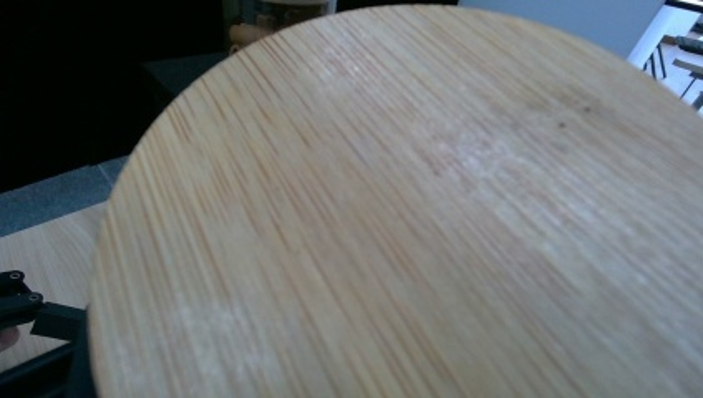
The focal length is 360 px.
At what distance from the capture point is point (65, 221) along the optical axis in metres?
0.392

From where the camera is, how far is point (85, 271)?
35.0 cm

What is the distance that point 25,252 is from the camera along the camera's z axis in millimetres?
356

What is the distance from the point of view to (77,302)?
325 mm

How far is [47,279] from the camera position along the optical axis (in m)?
0.337
